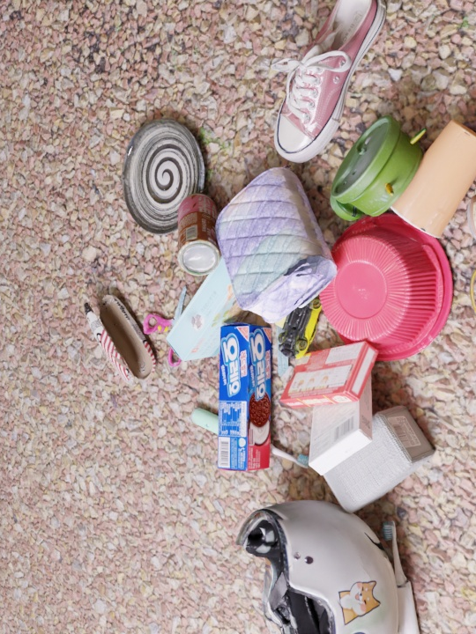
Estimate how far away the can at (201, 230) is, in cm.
114.4
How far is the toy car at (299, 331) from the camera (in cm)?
110.8
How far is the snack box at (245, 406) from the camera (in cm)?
114.7
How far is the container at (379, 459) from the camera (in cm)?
102.9
